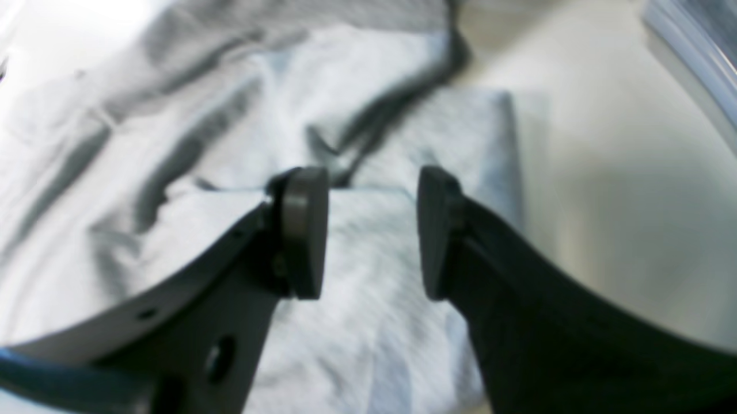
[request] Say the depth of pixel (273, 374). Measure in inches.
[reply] 8
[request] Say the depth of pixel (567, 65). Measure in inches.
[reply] 7
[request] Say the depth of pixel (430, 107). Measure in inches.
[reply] 8
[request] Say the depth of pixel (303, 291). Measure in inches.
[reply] 4
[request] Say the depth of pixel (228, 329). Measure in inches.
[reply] 3
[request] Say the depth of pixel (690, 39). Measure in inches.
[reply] 7
